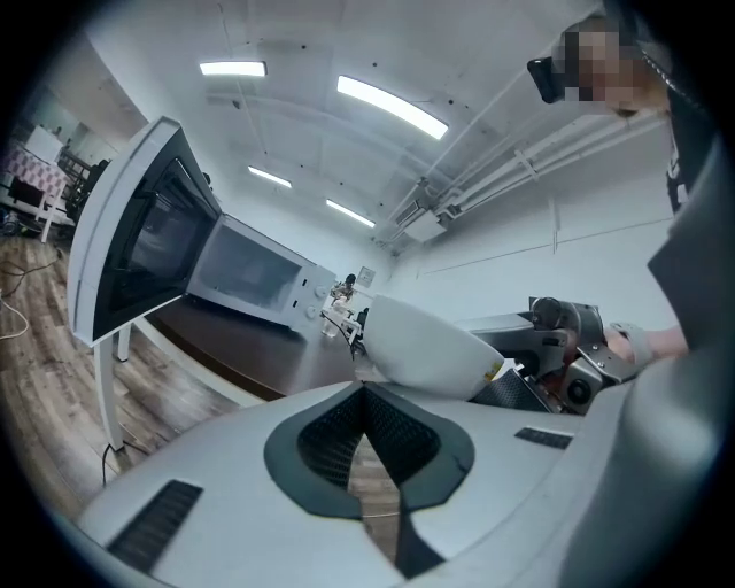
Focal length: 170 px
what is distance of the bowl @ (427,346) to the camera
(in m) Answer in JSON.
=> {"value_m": 0.081}
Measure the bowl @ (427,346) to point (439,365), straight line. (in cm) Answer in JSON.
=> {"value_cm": 1.1}
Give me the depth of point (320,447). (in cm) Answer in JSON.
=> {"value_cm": 6.1}
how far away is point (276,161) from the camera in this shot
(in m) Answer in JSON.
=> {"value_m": 3.297}
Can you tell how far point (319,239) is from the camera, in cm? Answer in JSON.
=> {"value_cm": 443.4}
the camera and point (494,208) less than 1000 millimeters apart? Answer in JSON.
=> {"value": false}
